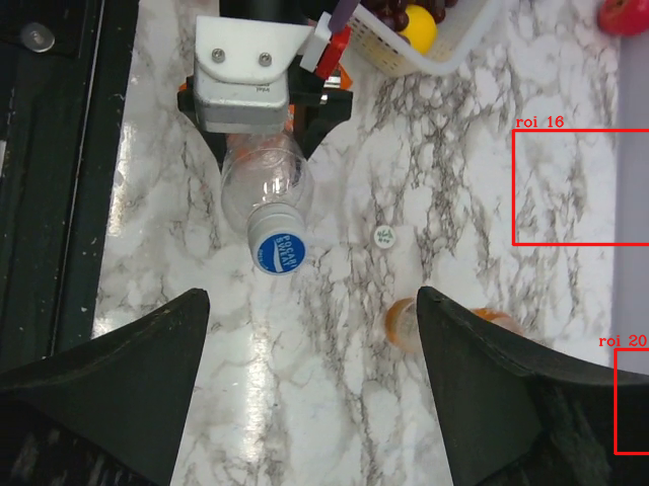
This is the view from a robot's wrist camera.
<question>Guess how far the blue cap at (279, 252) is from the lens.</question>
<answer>193 millimeters.</answer>
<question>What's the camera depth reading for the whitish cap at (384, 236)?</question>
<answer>493 millimeters from the camera.</answer>
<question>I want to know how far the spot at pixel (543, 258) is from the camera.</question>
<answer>It's 573 millimeters away.</answer>
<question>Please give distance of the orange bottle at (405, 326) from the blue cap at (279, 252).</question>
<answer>approx 284 millimeters</answer>
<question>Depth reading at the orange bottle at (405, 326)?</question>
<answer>That's 441 millimeters.</answer>
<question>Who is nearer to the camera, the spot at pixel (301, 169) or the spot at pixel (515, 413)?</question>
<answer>The closer one is the spot at pixel (515, 413).</answer>
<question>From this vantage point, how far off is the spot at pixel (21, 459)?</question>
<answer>Estimated at 61 millimeters.</answer>
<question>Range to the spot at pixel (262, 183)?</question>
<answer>214 millimeters, roughly.</answer>
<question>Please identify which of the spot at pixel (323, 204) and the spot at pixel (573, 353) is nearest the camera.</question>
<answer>That would be the spot at pixel (323, 204).</answer>
